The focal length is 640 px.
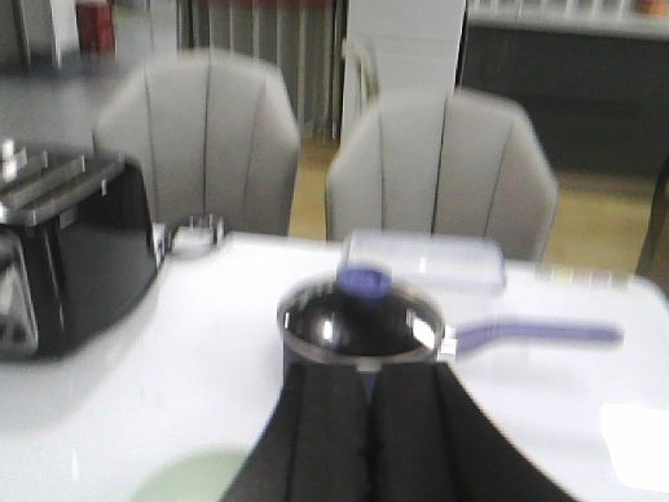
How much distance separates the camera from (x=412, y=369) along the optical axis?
110 mm

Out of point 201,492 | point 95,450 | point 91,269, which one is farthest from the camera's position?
point 91,269

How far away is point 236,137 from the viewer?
1.660 meters

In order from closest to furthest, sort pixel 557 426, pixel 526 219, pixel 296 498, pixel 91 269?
1. pixel 296 498
2. pixel 557 426
3. pixel 91 269
4. pixel 526 219

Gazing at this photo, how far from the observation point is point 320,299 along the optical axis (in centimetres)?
68.3

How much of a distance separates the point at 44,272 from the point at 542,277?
67.1cm

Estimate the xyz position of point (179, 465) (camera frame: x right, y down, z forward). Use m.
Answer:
(-0.137, 0.189, 0.576)

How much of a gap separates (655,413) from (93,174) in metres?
0.693

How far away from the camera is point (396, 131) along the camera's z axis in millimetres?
1432

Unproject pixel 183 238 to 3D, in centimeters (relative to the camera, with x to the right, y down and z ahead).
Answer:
(-23.8, -2.0, 101.3)

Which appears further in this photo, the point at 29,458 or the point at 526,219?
the point at 526,219

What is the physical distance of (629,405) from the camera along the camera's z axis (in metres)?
0.694

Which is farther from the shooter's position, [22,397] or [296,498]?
[22,397]

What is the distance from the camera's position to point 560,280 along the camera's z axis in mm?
946

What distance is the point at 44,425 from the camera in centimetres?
63.3

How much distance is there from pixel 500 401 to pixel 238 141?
114.8 centimetres

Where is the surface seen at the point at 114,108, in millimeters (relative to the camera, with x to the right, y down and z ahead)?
(-531, -346, 1564)

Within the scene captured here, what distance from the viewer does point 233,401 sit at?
0.671 meters

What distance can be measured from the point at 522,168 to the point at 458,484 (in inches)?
53.07

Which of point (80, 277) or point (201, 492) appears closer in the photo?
point (201, 492)

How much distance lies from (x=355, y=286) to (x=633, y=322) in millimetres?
439

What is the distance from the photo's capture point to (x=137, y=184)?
814mm

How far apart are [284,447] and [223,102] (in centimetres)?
165.3
